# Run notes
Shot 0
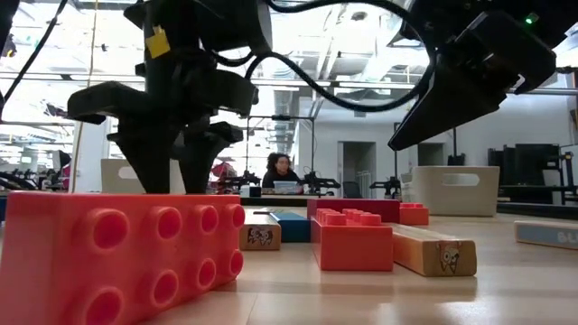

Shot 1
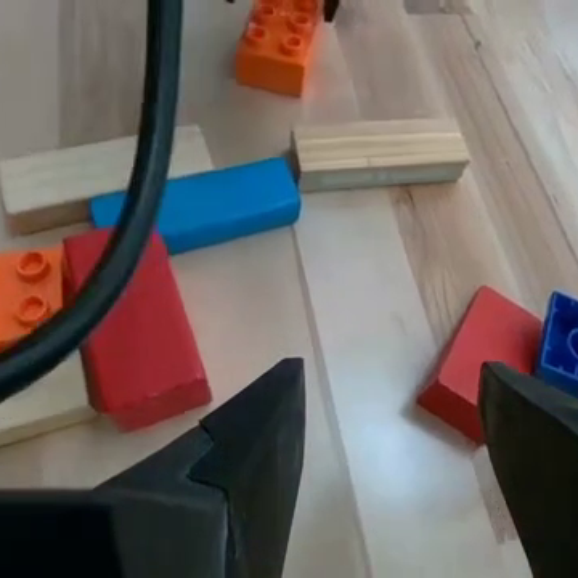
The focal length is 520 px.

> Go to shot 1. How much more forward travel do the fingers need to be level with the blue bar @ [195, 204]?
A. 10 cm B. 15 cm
A. 10 cm
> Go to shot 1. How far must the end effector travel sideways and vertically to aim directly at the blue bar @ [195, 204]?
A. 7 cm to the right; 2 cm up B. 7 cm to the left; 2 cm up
B. 7 cm to the left; 2 cm up
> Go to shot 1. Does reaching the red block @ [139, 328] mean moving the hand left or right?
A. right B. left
B. left
